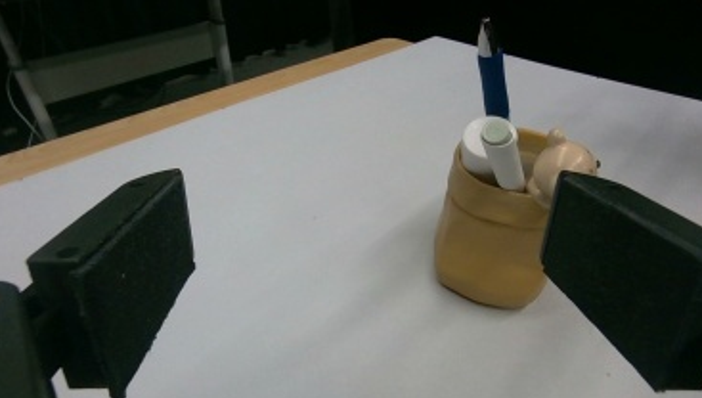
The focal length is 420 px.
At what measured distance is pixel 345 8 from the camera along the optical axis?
4.844 ft

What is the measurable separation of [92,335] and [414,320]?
0.198 meters

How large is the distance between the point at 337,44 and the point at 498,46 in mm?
1474

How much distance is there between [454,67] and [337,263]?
393mm

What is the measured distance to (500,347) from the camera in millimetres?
225

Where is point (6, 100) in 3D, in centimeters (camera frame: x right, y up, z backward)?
(-124.7, 35.7, -146.0)

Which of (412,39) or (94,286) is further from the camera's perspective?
(412,39)

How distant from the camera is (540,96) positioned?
1.610 ft

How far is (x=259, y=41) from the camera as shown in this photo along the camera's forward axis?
94.20 inches

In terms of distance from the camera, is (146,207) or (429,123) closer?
(146,207)

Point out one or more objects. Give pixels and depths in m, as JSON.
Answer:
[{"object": "holder", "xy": [490, 240], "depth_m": 0.221}]

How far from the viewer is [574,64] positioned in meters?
0.898

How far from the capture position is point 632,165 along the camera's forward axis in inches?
14.80

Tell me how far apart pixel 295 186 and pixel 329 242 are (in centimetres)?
7.3

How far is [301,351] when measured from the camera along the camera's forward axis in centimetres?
22.0

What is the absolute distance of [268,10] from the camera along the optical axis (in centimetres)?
234.5

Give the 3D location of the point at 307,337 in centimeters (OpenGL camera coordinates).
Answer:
(-2.4, -7.7, -22.6)

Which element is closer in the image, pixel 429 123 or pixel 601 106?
pixel 429 123
